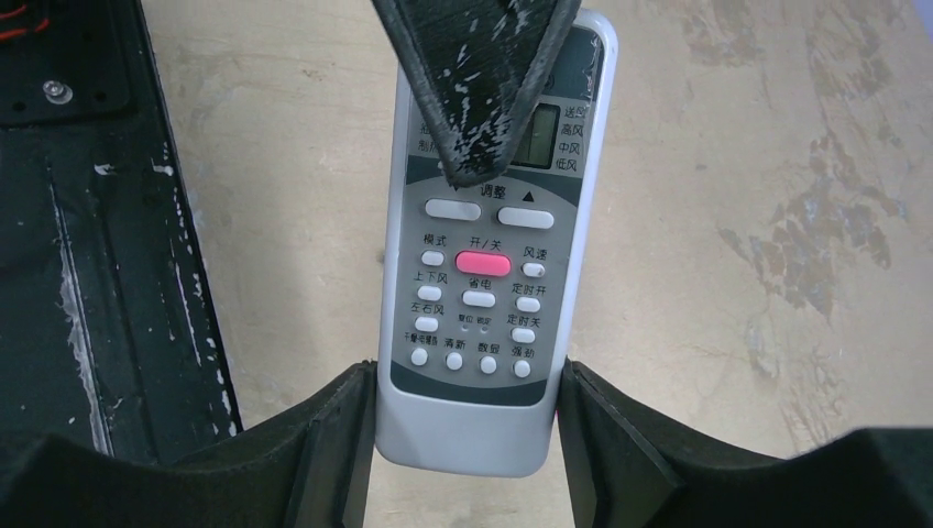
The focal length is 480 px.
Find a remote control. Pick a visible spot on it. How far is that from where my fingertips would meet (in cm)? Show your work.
Where the fingertips would meet: at (469, 355), depth ~ 14.8 cm
Remote control: at (484, 241), depth ~ 12.4 cm
Ahead = object depth - fingertip depth = 12.4 - 14.8 = -2.4 cm
Right of the fingertips ~ 0.4 cm
Down from the fingertips ~ -3.4 cm
Distance = sqrt(ahead**2 + right**2 + down**2) = sqrt((-2.4)**2 + 0.4**2 + (-3.4)**2) = 4.2 cm
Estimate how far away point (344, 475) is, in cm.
9.8
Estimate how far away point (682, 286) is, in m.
0.359
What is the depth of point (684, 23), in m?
0.414
